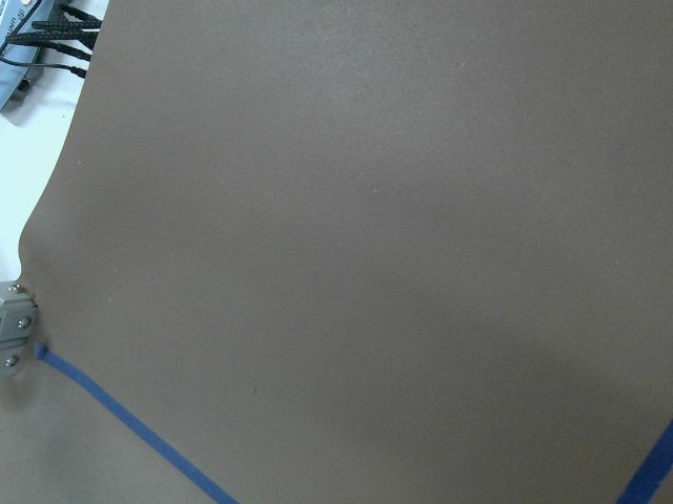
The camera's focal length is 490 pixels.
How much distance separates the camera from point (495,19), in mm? 233 millimetres
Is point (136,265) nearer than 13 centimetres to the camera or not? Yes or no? No
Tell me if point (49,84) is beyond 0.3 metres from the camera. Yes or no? Yes
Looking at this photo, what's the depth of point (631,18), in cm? 21.0 centimetres
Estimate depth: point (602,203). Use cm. 21.7 centimetres
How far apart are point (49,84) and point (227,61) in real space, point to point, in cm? 30.4 centimetres
